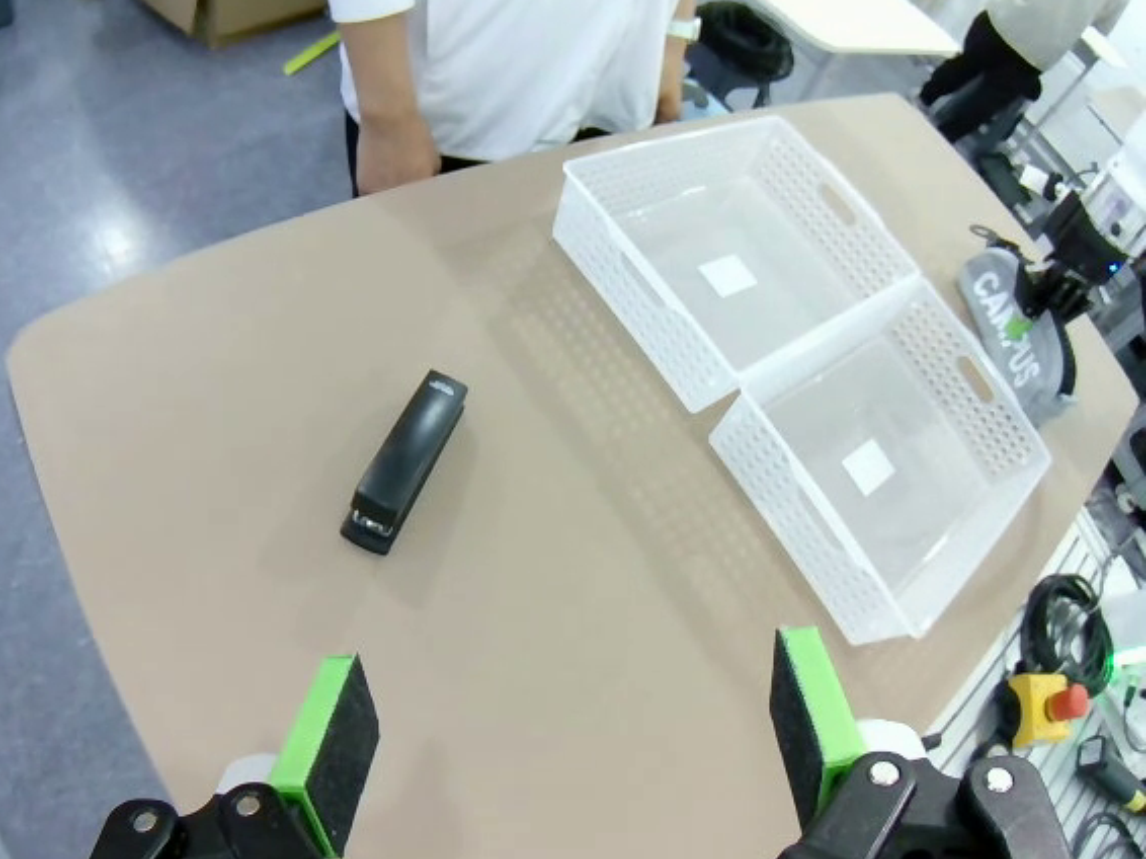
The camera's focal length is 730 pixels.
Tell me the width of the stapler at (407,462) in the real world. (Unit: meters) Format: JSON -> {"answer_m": 0.034}
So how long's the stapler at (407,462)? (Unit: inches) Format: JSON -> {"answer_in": 4.7}
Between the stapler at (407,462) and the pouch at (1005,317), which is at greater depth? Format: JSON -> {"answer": "pouch"}
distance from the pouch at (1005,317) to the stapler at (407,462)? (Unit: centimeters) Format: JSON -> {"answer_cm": 67.1}
